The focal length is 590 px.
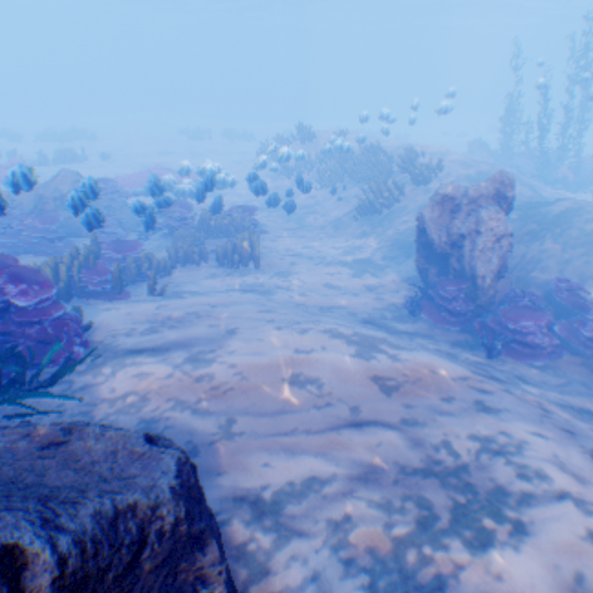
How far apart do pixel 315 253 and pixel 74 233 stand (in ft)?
23.3

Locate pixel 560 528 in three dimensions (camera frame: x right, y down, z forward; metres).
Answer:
(1.94, 1.66, 4.47)

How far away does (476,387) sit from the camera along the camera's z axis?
6567mm

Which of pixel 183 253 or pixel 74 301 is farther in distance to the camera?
pixel 183 253

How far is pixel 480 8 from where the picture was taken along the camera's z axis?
61.6 m

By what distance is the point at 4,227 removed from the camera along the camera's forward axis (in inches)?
607

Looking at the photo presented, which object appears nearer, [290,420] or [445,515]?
[445,515]

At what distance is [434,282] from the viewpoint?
1232cm

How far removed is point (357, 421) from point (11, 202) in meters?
14.4

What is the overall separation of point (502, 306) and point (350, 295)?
346cm

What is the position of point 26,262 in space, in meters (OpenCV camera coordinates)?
(-6.85, -0.95, 15.04)

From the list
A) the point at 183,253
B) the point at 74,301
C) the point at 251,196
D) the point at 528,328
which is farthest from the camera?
the point at 251,196

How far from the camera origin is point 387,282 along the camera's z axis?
14.1 metres

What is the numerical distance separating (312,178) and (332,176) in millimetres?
1581

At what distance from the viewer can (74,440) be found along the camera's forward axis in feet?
12.1

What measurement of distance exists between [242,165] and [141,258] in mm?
16276

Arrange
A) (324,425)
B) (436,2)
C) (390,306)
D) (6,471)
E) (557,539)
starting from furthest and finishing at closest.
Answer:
(436,2) → (390,306) → (324,425) → (557,539) → (6,471)

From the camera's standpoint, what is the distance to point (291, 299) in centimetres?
1247

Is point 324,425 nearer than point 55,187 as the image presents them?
Yes

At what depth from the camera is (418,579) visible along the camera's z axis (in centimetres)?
405

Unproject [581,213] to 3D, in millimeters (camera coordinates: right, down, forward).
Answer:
(6563, -1971, 13198)

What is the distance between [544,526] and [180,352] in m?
4.40

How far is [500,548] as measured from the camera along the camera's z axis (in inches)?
169
